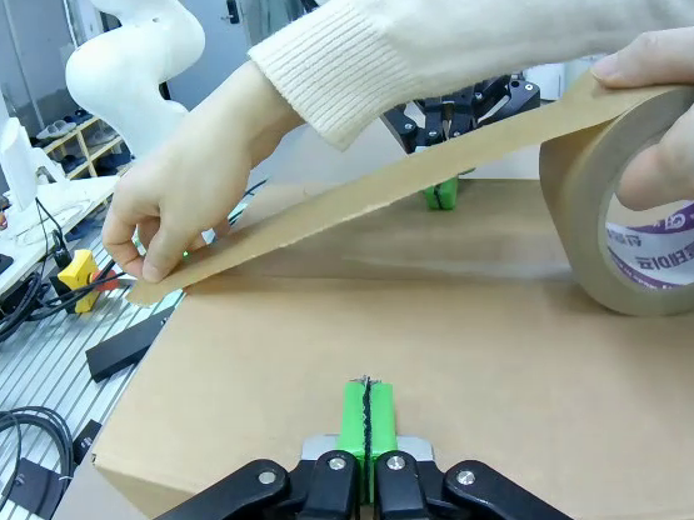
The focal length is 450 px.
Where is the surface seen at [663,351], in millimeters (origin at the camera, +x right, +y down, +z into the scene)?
(136, 37, 158)

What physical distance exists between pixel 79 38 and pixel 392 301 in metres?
3.64

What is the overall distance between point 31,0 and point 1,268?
272.5 cm

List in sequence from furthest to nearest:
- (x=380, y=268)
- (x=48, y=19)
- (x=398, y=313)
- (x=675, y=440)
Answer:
(x=48, y=19) > (x=380, y=268) > (x=398, y=313) > (x=675, y=440)

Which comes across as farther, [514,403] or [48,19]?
[48,19]

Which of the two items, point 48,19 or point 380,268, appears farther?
point 48,19

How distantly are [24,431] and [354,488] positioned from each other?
0.59 meters

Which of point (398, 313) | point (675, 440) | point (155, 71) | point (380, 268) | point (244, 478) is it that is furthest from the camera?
point (155, 71)

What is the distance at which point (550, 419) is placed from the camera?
138 millimetres

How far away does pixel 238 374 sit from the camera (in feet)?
0.58

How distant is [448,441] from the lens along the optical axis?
0.14m

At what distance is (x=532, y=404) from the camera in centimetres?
14.4

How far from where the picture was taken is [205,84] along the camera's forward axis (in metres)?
3.72

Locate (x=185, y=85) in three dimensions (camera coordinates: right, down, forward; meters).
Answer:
(-1.469, -1.613, 3.782)

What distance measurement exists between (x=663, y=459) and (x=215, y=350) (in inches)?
7.28

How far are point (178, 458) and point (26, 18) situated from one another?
10.974 feet

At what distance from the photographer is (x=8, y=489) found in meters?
0.38

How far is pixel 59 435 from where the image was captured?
0.43 m

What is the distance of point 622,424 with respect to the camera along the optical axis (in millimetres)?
132

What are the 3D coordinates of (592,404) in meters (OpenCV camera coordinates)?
(0.087, 0.050, 0.139)

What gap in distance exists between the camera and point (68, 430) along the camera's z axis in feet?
1.44

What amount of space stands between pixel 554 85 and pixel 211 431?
159.32 inches

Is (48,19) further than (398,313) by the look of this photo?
Yes
